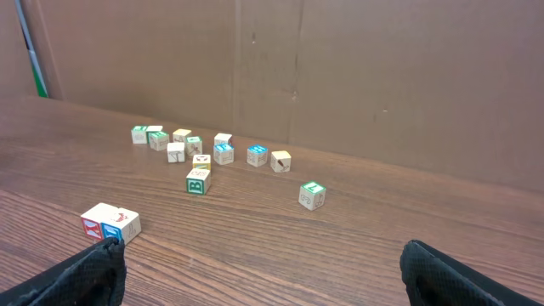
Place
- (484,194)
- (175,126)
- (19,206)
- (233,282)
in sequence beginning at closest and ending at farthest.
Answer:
(233,282) → (19,206) → (484,194) → (175,126)

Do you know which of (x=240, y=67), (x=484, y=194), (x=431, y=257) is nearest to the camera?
(x=431, y=257)

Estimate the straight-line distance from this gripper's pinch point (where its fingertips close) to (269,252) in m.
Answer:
0.26

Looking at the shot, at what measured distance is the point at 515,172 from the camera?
0.52m

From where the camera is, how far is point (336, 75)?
56.5 cm

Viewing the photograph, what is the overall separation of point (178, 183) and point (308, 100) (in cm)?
32.2

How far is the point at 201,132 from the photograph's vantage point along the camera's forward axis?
0.70 m

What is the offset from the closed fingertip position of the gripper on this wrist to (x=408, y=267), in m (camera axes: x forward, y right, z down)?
(-0.004, 0.046, 0.004)

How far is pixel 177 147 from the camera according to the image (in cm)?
52.8

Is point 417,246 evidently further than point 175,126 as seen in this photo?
No

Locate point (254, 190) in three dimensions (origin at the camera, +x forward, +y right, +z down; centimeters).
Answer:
(46.4, -2.5, 6.5)

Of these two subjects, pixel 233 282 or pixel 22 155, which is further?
pixel 22 155

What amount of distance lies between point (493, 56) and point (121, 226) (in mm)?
630

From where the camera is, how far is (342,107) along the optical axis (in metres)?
0.58

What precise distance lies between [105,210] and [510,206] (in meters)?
0.64

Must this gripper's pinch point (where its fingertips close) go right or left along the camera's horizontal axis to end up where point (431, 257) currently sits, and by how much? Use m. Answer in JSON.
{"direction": "right", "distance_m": 0.047}

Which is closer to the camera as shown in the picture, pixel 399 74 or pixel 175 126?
pixel 399 74

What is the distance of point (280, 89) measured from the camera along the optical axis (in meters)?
0.62

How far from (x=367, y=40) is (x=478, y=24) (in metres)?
0.18

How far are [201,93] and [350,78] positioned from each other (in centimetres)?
36.3

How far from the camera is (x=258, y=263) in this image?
0.33 meters

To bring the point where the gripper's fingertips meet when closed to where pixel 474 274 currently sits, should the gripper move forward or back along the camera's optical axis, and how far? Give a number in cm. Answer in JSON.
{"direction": "back", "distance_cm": 2.7}

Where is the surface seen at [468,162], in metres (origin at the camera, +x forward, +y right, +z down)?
(0.545, 0.398, 0.022)

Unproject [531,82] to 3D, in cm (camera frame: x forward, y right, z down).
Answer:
(46.5, 44.6, -11.8)

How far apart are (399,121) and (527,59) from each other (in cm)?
21.7

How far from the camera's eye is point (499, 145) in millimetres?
516

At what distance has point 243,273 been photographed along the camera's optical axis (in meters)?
0.31
